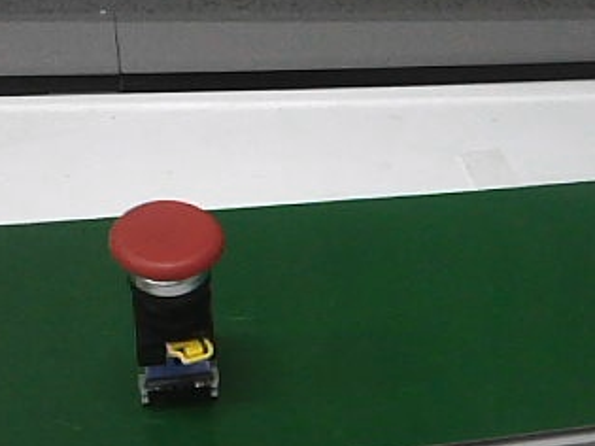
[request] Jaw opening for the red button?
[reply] 1.5 in, roughly.
